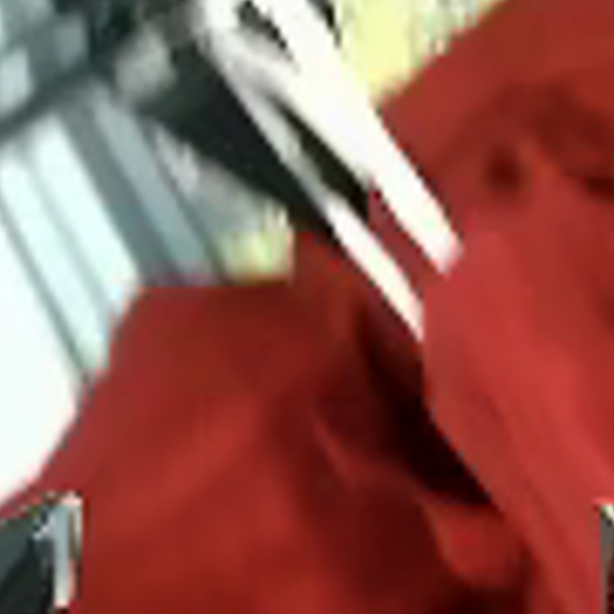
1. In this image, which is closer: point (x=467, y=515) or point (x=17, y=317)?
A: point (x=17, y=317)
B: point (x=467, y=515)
B: point (x=467, y=515)
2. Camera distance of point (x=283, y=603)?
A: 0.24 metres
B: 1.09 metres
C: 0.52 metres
C: 0.52 metres
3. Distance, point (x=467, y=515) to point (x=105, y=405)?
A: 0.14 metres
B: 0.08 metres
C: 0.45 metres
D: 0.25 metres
A: 0.14 metres
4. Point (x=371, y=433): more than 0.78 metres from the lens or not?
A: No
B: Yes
A: No
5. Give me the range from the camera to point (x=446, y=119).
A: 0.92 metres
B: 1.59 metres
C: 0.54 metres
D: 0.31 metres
C: 0.54 metres
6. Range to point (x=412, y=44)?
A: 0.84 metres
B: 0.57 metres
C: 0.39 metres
B: 0.57 metres
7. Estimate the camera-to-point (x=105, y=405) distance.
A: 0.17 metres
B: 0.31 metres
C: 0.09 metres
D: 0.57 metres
D: 0.57 metres
